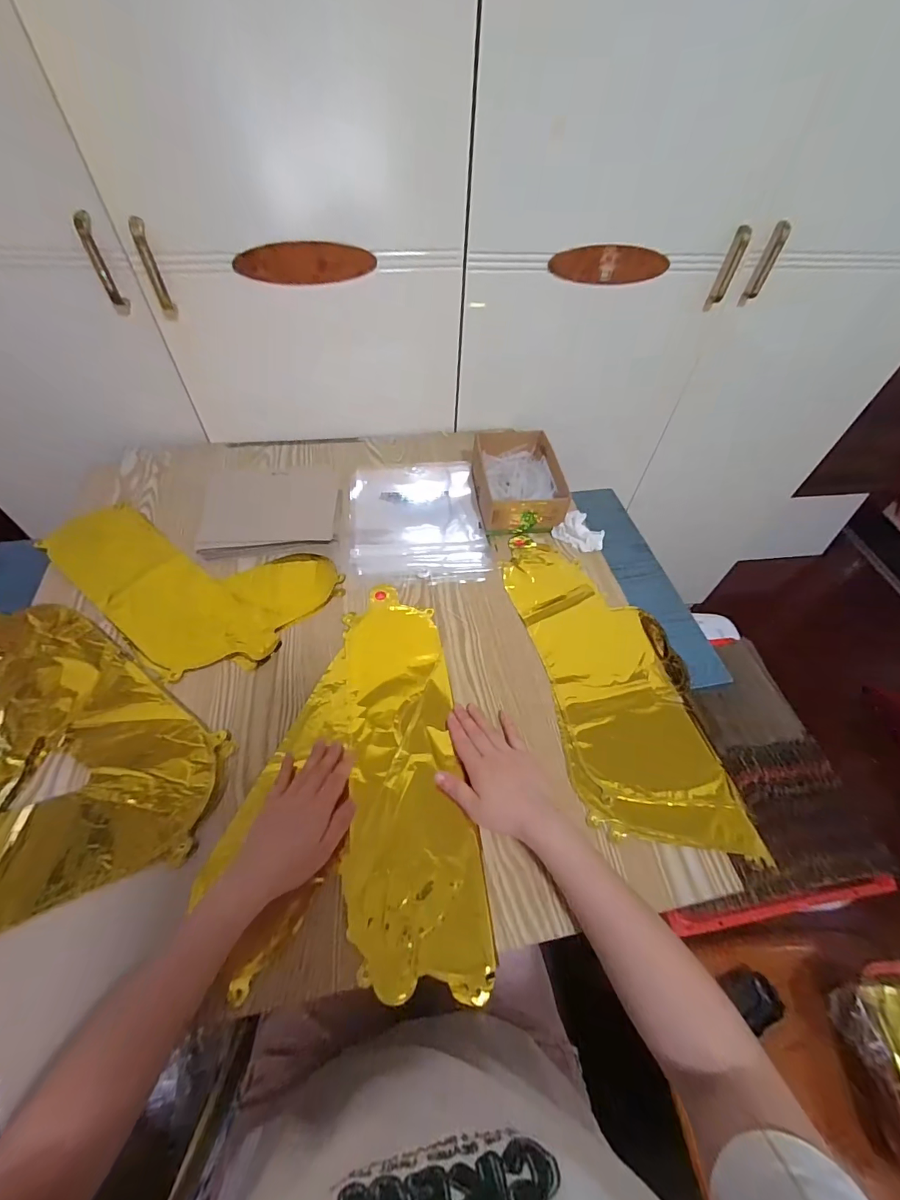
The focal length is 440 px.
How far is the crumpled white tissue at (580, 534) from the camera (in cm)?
68.5
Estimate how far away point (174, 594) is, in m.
0.61
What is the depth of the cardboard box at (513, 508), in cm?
72.0
